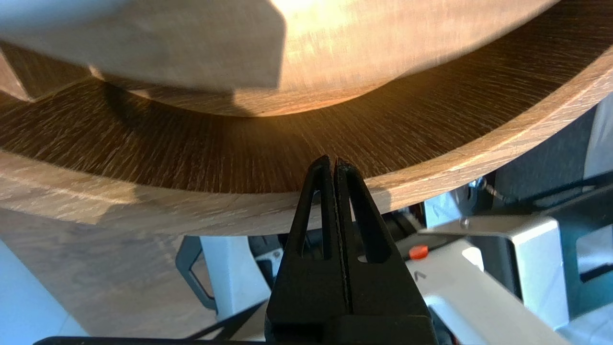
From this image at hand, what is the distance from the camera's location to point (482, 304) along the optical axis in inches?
9.80

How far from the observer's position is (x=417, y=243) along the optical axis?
1.143 feet

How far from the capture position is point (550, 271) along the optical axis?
335 millimetres

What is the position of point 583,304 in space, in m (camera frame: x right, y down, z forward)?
(0.320, 0.148, 0.361)

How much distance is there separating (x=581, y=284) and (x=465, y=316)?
213mm

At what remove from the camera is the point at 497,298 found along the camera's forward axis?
25.0 cm

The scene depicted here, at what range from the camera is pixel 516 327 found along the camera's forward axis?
0.729ft

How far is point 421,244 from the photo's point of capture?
1.117ft

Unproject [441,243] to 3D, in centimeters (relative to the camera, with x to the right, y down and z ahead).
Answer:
(14.6, 7.2, 33.8)

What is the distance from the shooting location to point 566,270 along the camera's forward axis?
0.34 metres

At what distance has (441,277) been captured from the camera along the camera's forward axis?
293 mm

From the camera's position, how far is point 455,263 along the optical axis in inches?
11.92

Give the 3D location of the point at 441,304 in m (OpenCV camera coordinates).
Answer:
(0.117, 0.112, 0.271)
